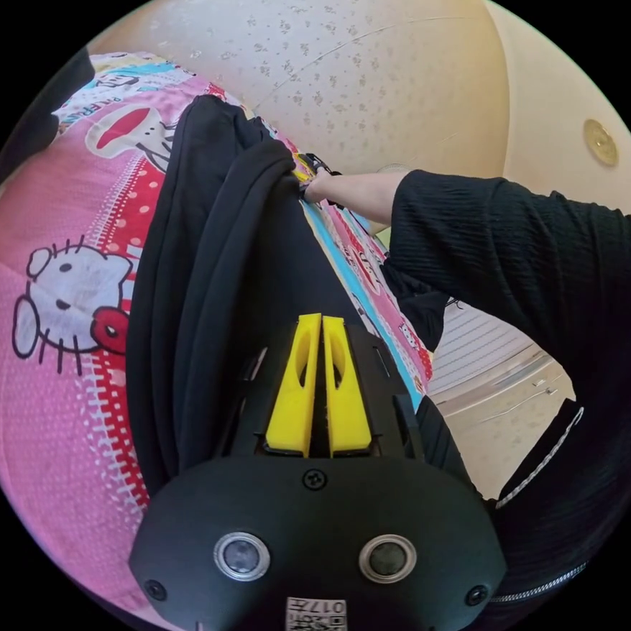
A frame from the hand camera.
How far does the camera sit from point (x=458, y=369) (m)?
2.4
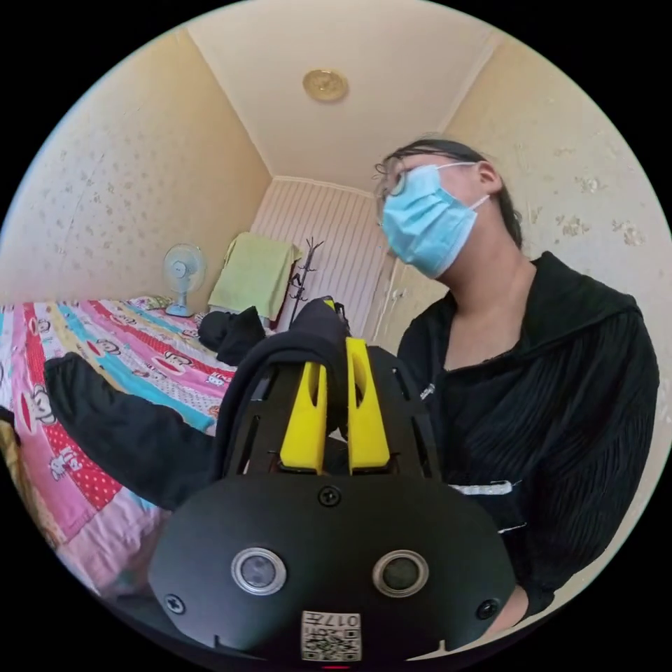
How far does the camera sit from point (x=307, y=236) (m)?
2.8
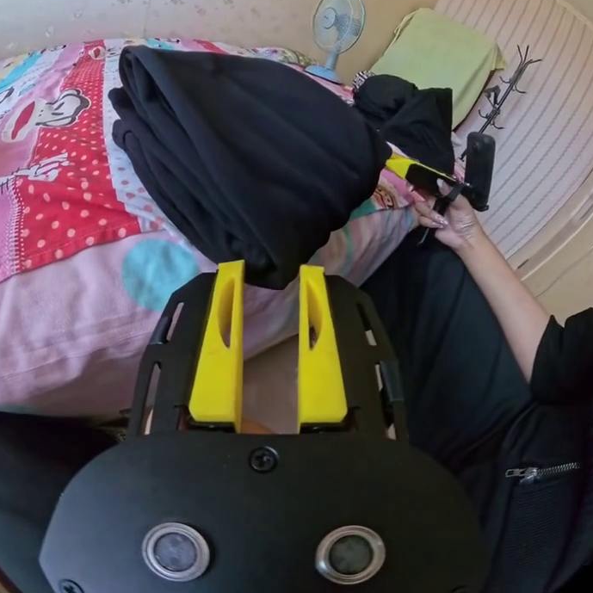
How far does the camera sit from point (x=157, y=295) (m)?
0.2
